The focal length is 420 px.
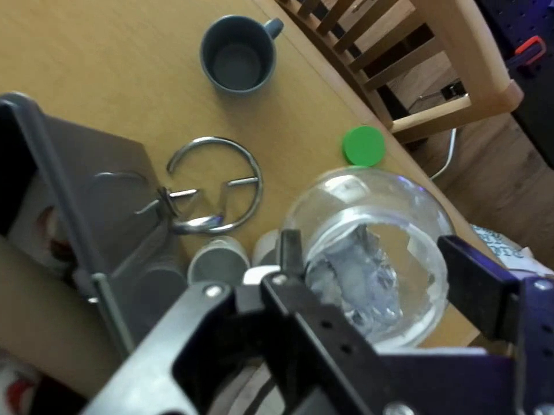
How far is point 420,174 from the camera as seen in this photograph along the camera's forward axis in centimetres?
62.9

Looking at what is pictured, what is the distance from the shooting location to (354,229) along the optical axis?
169 mm

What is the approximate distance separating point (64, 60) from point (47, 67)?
0.077ft

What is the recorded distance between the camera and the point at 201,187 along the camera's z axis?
0.594 m

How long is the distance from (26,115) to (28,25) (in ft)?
1.338

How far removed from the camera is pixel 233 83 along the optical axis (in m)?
0.574

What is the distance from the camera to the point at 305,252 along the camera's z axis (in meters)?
0.163

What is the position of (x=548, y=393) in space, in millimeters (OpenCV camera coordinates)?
(46, 32, 71)

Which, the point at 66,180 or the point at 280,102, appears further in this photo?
the point at 280,102

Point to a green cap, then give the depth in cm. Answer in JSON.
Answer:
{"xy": [364, 146], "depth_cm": 59.6}

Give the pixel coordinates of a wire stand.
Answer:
(258,180)

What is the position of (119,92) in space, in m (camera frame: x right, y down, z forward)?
(-0.208, -0.153, 0.569)

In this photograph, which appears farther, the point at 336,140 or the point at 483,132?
the point at 483,132

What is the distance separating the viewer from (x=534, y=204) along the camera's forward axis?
150.7 centimetres

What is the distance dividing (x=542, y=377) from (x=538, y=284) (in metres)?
0.048

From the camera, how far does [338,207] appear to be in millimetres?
175

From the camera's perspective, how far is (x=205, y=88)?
0.578 metres

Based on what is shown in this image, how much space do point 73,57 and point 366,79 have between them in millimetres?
495

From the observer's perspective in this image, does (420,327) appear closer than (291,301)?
No
